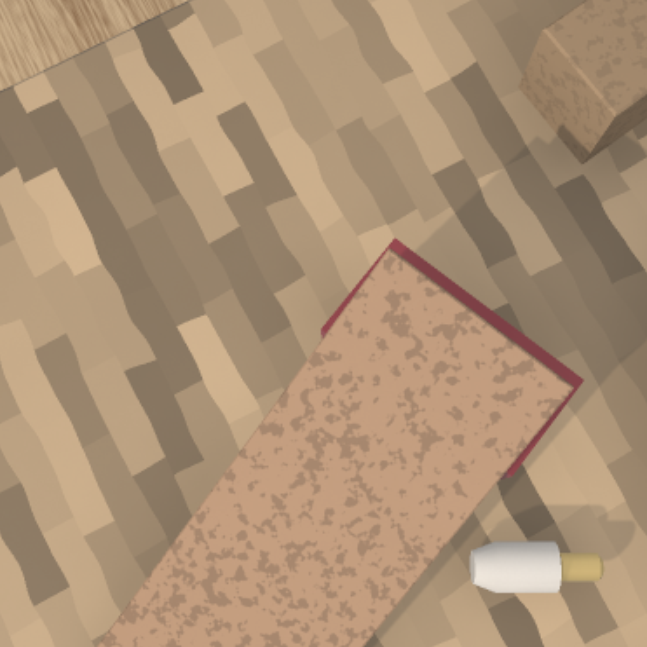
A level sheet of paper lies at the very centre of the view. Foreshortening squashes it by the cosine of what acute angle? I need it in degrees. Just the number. 13
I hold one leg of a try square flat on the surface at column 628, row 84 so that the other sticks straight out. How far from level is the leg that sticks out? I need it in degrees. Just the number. 90
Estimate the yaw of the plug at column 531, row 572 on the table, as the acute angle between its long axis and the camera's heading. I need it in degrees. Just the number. 87
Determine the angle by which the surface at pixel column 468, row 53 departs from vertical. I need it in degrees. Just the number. 90
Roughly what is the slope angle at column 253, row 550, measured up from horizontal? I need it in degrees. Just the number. 19
